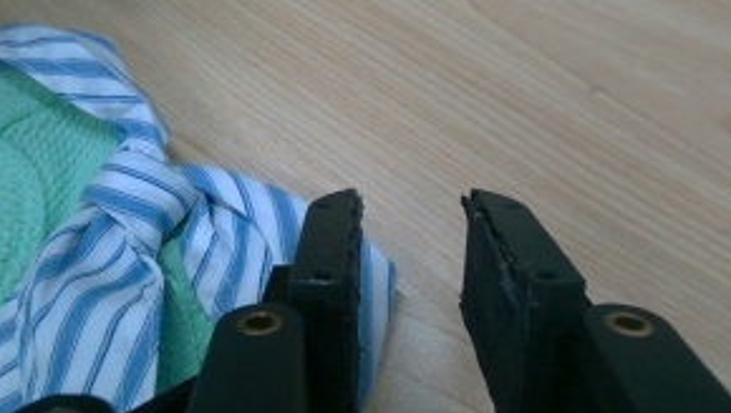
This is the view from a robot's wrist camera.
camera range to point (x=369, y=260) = 4.3 inches
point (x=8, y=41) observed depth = 6.0 inches
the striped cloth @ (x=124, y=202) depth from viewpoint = 5.1 inches
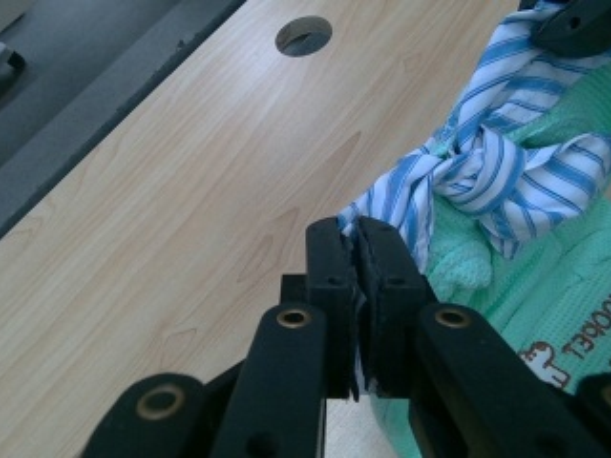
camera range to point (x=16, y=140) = 48.8 inches
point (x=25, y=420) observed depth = 9.9 inches
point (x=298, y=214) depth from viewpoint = 10.7 inches
